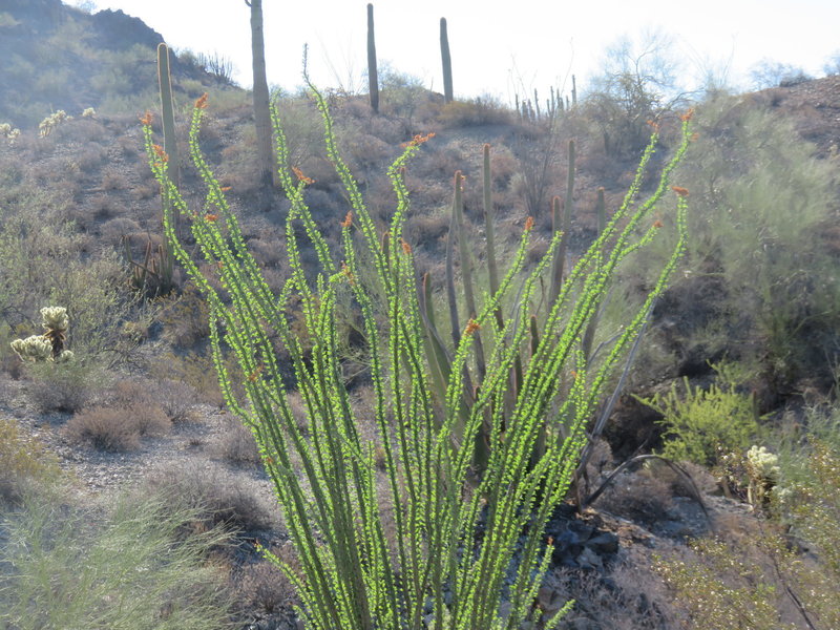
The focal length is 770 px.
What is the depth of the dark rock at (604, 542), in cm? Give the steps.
Opposite edges: (586, 542), (618, 542)
Actual size ≈ 20.1 cm
Size in pixels = 618 − 586 = 32 px
Distance = focal length × actual size ÷ size in pixels = 770 × 20.1 ÷ 32 = 483.7 cm
